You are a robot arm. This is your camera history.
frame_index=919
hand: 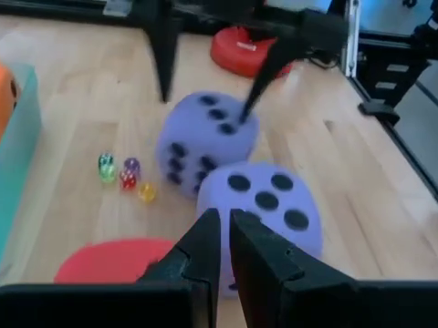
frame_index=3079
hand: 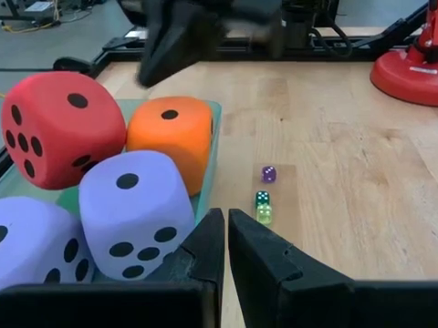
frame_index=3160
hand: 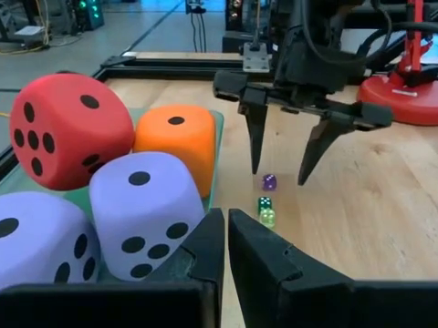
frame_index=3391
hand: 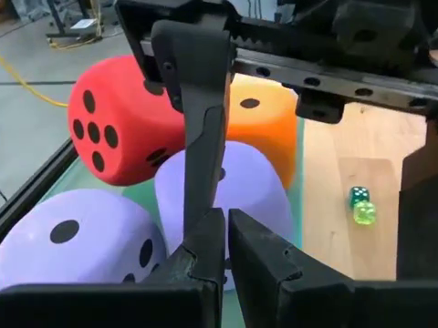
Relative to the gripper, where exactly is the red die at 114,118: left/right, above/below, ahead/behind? 6.7 cm to the left, 1.7 cm up, 10.6 cm forward
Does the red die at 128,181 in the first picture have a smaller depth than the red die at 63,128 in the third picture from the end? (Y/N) N
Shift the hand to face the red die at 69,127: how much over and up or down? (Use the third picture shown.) 10.9 cm to the left, 0.6 cm up
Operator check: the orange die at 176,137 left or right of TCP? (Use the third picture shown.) Left
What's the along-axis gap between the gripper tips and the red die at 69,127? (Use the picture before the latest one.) Around 12.9 cm
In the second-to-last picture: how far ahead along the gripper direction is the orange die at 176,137 Around 17.0 cm
